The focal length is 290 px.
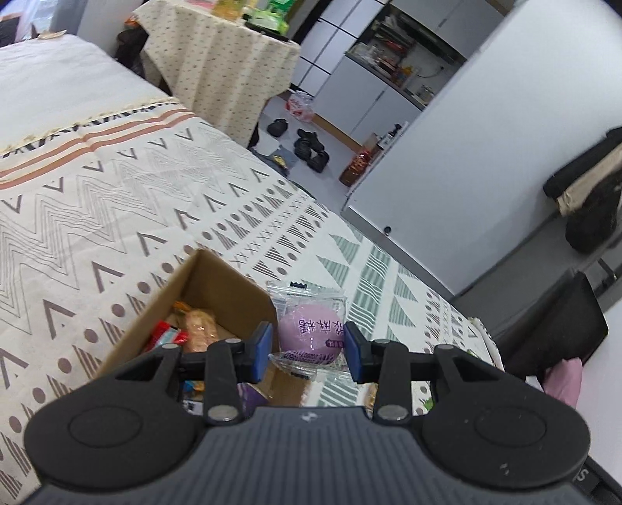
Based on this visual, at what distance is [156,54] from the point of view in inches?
22.31

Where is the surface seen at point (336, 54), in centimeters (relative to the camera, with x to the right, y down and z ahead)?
(29.2, -212.4, 246.5)

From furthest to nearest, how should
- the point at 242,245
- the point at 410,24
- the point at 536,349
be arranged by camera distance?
1. the point at 410,24
2. the point at 536,349
3. the point at 242,245

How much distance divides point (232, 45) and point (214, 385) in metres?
0.823

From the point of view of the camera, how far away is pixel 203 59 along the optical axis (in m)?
0.600

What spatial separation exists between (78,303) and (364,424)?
31.2cm

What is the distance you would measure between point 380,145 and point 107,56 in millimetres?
1540

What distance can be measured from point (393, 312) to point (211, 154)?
19.14 inches

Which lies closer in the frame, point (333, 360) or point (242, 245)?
point (333, 360)

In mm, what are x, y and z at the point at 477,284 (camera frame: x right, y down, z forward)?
(1028, 160, 1538)

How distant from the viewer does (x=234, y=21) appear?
1.898ft

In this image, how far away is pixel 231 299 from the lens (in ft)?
0.926

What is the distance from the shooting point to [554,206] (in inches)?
45.00

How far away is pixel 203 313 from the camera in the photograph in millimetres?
287

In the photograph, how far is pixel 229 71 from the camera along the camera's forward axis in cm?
66.5

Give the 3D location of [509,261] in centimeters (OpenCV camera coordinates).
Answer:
(115.9, 1.7, 137.1)

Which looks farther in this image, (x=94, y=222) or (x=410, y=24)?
(x=410, y=24)

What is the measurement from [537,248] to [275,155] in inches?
63.02

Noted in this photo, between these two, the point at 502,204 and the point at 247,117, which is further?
the point at 502,204

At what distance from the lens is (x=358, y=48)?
216.3 cm

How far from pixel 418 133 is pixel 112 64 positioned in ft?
4.466

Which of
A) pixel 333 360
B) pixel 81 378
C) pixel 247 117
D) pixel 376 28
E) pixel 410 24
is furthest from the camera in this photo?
pixel 376 28

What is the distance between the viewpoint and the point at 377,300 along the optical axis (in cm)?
53.1
